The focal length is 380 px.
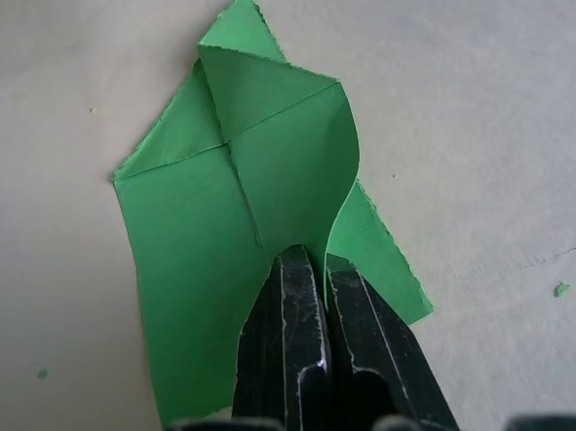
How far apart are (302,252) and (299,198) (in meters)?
0.021

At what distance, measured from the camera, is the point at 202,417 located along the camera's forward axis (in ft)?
0.299

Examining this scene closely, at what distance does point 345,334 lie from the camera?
63 mm

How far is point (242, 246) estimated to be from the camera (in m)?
0.110

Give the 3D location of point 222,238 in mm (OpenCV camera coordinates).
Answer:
(-19, 7, 112)

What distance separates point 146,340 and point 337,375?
0.192ft

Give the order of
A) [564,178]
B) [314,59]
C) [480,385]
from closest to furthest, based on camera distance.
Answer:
[480,385] < [564,178] < [314,59]

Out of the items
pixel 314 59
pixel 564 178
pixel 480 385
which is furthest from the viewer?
pixel 314 59

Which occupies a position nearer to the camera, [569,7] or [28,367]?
[28,367]

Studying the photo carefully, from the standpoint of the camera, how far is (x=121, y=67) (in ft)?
0.436

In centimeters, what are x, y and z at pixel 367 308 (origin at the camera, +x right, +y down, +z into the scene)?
(1.4, 1.7, 6.9)

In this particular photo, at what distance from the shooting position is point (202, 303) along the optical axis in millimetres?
104

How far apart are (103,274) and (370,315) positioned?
0.076 meters

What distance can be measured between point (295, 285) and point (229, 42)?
0.104 meters

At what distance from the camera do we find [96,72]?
0.436 feet

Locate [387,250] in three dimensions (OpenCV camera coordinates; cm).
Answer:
(2.7, 1.0, 10.6)

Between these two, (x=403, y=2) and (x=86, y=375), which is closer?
(x=86, y=375)

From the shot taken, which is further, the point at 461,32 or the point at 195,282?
the point at 461,32

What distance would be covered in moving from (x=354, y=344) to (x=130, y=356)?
0.063 meters

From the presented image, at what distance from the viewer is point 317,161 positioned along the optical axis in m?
0.112

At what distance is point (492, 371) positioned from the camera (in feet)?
0.301

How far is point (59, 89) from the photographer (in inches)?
5.15

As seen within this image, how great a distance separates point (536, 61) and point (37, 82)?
174mm
